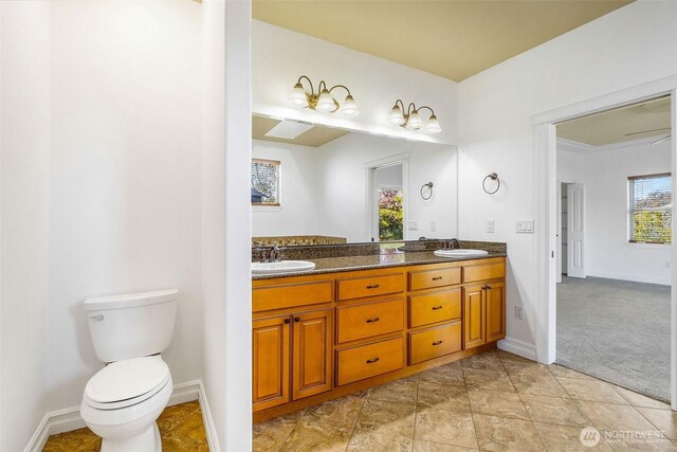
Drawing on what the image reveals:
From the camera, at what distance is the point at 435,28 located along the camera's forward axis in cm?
245

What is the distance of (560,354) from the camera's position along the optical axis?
2793 millimetres

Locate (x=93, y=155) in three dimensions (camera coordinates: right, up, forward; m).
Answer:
(-1.40, 0.41, 1.88)

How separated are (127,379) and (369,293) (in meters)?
1.36

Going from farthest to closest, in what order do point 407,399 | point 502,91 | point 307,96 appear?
point 502,91, point 307,96, point 407,399

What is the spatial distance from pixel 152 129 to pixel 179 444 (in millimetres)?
1785

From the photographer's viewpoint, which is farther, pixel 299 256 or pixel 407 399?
pixel 299 256

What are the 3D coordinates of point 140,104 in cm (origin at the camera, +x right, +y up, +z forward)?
(-120, 74, 199)

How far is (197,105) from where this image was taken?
214 cm

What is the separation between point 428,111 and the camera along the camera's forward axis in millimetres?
3203

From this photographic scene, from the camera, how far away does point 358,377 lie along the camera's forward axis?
212 centimetres

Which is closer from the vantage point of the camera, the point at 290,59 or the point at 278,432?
the point at 278,432

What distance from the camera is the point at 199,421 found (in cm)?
191

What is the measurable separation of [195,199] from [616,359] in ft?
11.4

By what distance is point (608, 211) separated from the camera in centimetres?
625

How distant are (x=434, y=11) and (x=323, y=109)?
1004mm

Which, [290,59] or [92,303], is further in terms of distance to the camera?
[290,59]

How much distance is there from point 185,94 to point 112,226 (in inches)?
36.6

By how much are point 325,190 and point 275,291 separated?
1110 mm

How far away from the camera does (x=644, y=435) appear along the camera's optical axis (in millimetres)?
1724

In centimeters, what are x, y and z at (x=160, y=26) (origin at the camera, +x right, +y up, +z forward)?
(-110, 123, 203)

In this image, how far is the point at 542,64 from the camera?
8.84ft

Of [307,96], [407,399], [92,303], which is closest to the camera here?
[92,303]
